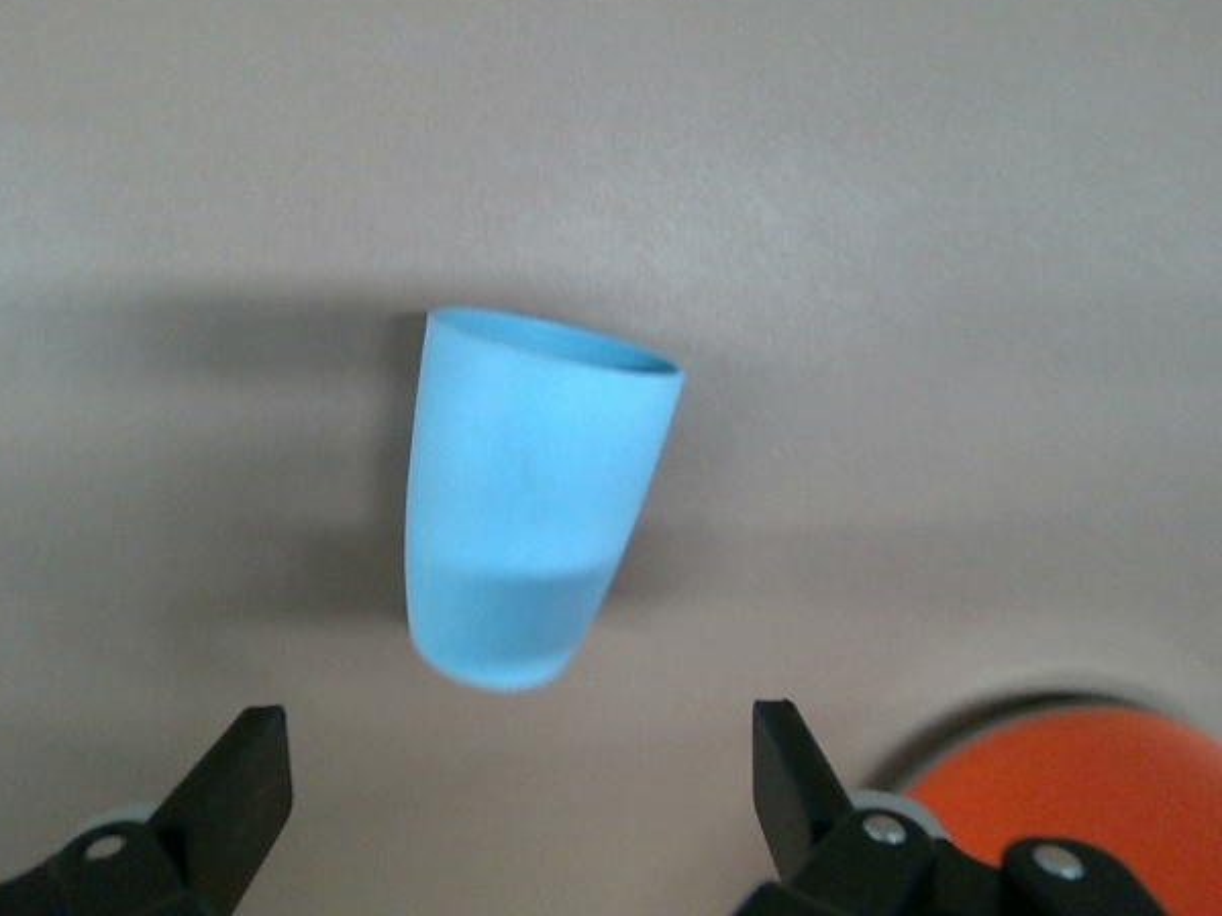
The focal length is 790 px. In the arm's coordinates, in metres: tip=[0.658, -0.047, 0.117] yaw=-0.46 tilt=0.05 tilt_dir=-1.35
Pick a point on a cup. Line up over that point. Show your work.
Cup: pixel (543, 417)
Spot straight below the gripper: (527, 602)
Offset right in the image ≈ 0.005 m
Offset up in the image ≈ 0.055 m
Image right, in the arm's axes = (cos(yaw), sin(yaw)) = (cos(-0.46), sin(-0.46)) = (0.896, -0.444)
Image up, in the arm's axes = (-sin(yaw), cos(yaw)) = (0.444, 0.896)
Move = offset right × image right + offset up × image up = 0.005 × (0.896, -0.444) + 0.055 × (0.444, 0.896) = (0.029, 0.047) m
Goal = tip + move = (0.658, -0.047) + (0.029, 0.047) = (0.687, 0.000) m
Distance to move = √(0.029² + 0.047²) = 0.055 m
Lined up already (within 0.02 m)? 0.055 ≥ 0.02, so no
